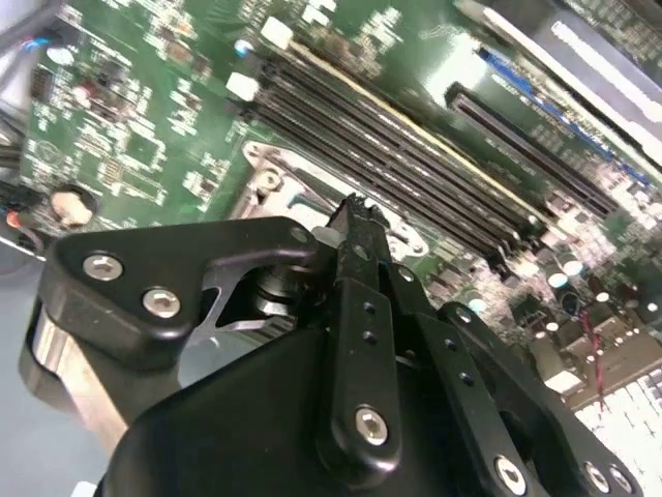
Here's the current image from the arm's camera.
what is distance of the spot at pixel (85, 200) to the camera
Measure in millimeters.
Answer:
Looks like 205 millimeters.
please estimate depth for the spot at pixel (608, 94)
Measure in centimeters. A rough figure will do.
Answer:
About 10 centimeters from the camera.
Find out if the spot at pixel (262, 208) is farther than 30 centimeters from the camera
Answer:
no
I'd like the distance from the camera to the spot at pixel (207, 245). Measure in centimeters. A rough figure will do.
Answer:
Somewhere near 9 centimeters.
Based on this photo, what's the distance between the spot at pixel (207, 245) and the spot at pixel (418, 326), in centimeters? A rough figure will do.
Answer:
My estimate is 5 centimeters.
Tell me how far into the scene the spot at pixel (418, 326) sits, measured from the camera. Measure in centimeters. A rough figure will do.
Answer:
I'd estimate 10 centimeters.
